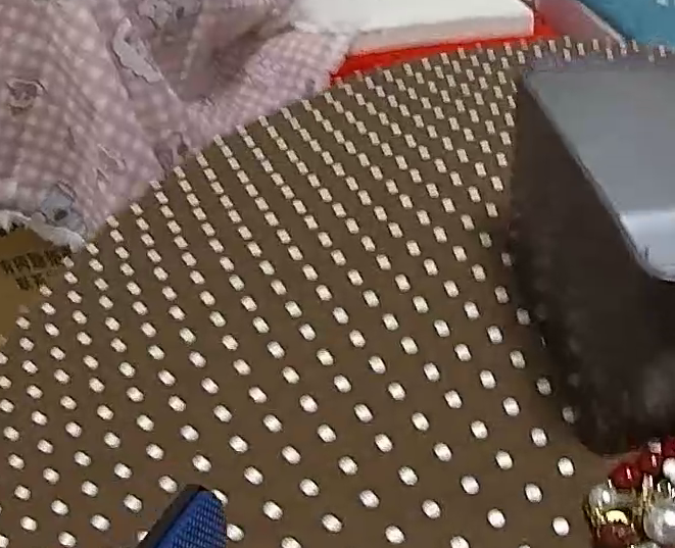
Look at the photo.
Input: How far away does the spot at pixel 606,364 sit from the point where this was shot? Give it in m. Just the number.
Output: 0.132
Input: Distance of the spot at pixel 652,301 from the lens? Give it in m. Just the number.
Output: 0.111
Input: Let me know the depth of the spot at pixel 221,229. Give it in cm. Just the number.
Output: 24.3
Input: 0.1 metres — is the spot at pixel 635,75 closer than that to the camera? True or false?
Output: False
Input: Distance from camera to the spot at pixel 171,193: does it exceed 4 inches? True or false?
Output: True
